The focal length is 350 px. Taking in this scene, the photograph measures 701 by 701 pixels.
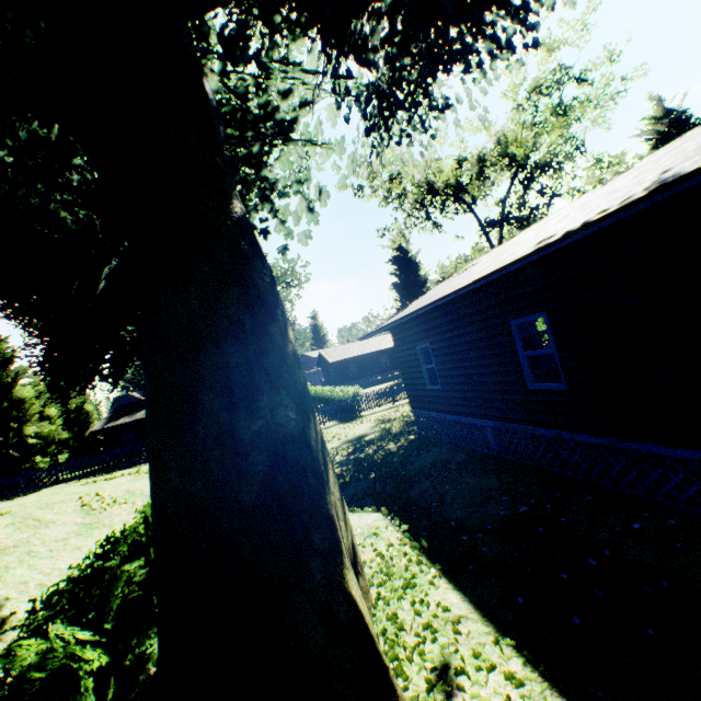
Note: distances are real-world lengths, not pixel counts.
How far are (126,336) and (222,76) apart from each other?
111 feet

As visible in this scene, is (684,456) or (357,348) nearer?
(684,456)

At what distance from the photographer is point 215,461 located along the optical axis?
3225 mm

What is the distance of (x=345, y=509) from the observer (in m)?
4.16

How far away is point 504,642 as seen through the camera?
3455 millimetres

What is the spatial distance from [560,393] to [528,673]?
526cm

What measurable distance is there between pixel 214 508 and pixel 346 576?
131cm

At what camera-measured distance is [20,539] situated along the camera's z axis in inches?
344

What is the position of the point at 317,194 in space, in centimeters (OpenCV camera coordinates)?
(-115, -538, 1208)

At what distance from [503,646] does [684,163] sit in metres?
5.58

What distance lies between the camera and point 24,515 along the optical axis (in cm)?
962

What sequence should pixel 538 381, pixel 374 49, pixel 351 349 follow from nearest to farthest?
pixel 374 49 → pixel 538 381 → pixel 351 349

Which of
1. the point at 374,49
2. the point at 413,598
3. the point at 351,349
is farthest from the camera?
the point at 351,349

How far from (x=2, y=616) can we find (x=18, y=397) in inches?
1654

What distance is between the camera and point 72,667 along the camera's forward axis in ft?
9.45

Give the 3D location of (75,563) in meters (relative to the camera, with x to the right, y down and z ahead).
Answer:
(-6.45, 4.99, 8.20)

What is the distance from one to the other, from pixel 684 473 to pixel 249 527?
6.38 m

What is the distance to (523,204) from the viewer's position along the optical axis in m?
21.6

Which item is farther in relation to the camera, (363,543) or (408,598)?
(363,543)

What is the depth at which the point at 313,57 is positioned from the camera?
10039mm

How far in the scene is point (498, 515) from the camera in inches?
264

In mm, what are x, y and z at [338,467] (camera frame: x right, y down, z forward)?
(-418, 4238, 12734)
